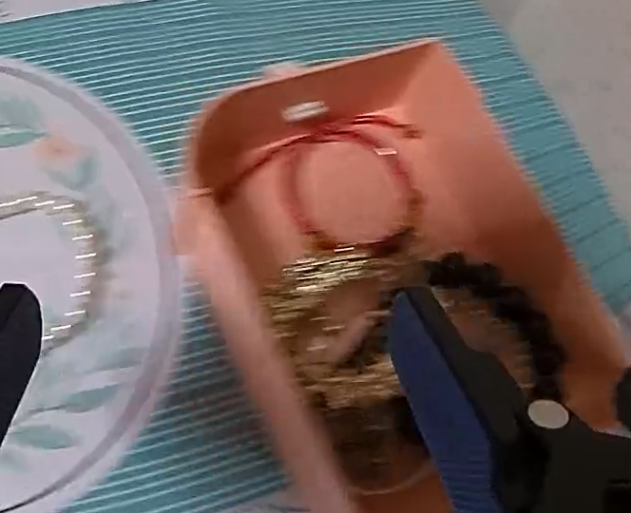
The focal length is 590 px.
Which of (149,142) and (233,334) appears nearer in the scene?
(233,334)

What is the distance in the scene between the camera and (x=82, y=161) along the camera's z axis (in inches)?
8.69

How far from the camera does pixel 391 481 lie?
18.9 centimetres

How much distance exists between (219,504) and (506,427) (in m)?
0.14

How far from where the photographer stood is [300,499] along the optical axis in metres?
0.20

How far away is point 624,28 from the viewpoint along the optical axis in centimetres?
25.9

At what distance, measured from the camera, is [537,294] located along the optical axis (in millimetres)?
242

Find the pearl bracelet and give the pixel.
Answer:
[12,271]

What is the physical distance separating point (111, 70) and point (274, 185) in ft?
0.30

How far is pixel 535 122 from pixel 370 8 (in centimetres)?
11.6

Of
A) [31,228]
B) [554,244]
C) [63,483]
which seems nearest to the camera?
[63,483]

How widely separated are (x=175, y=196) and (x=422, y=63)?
0.12m

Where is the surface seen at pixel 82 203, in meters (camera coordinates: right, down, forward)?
(-0.090, -0.019, 0.215)

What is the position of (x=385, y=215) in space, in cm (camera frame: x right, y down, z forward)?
(3.0, -1.7, 25.3)

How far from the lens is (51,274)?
0.658ft

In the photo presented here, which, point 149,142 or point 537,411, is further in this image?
point 149,142

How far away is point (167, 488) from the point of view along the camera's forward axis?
7.38 inches

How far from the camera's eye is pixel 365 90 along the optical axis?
0.808 ft
